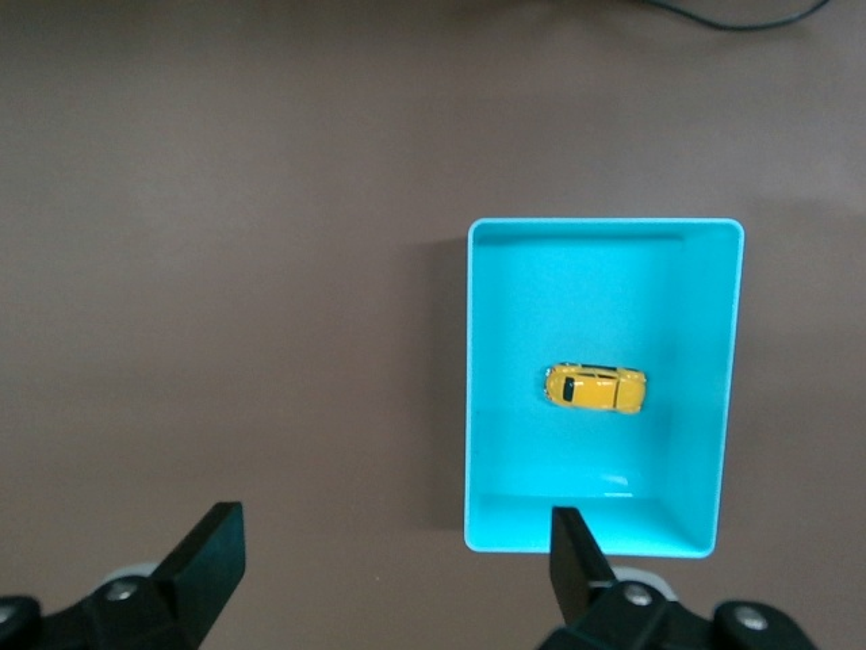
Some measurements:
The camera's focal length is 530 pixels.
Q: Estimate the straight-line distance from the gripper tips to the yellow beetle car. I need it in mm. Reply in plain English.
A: It's 413 mm.
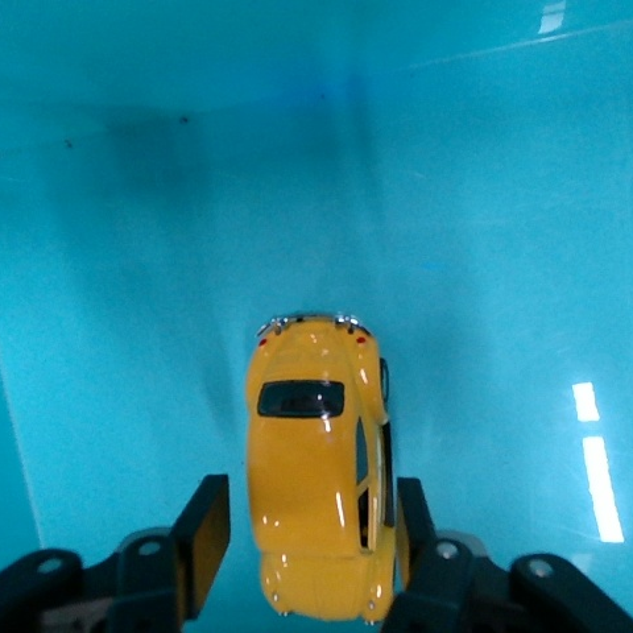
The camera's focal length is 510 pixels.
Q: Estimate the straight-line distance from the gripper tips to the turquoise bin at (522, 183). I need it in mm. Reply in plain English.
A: It's 122 mm.
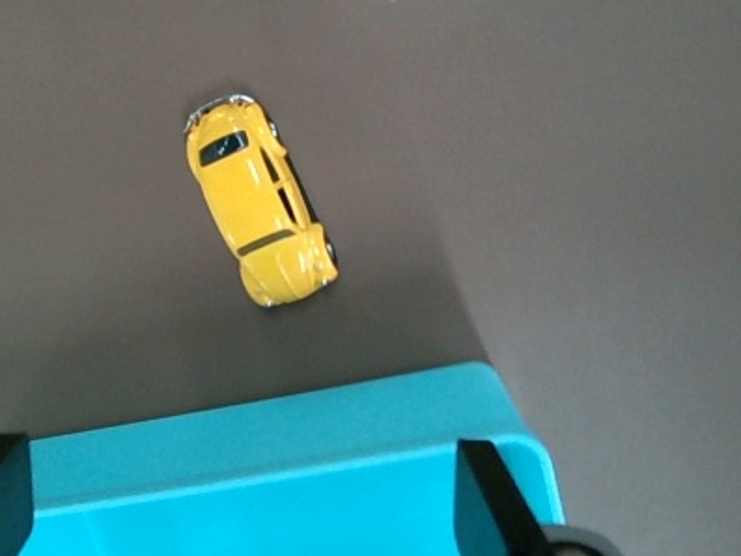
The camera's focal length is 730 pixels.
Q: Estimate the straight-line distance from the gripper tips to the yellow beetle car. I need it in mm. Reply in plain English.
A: It's 199 mm.
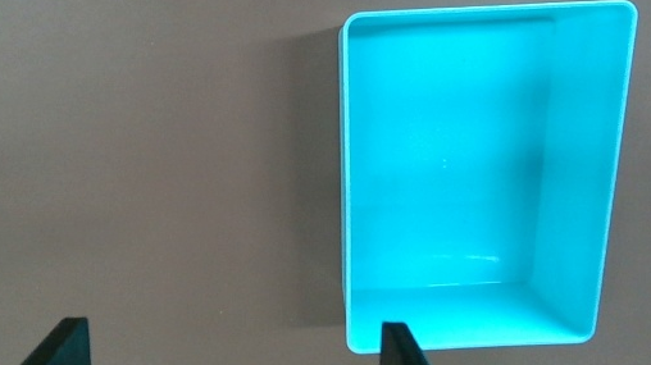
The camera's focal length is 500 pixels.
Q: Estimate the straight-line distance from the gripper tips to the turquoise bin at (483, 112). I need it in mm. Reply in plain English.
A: It's 440 mm.
